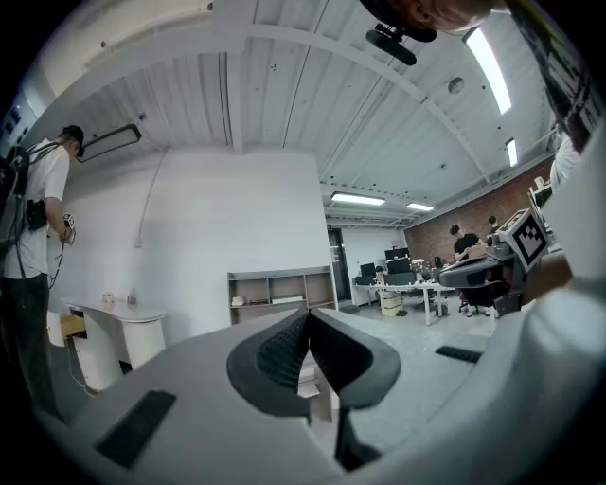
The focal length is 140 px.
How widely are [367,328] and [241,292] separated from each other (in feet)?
4.04

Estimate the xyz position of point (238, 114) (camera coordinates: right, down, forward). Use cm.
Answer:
(-59.5, -112.8, 95.3)

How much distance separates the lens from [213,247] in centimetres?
112.4

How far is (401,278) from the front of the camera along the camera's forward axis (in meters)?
2.50

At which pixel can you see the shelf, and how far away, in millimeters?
(280, 293), 1196 millimeters

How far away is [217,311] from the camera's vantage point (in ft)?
3.29

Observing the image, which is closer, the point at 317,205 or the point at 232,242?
the point at 232,242

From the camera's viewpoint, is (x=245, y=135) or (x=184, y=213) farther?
(x=245, y=135)

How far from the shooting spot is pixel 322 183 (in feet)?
8.44

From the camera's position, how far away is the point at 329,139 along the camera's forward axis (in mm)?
1631

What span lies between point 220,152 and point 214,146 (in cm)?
15.4

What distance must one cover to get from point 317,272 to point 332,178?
1.89 metres

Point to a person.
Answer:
(32, 246)

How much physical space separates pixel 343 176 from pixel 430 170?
1.89m

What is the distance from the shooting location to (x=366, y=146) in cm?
173.2

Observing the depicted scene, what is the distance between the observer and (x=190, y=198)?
45.47 inches

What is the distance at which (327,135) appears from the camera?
61.76 inches

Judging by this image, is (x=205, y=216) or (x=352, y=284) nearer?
(x=205, y=216)

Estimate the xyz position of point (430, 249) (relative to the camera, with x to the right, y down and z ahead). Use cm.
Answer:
(461.6, 33.4, 426.6)
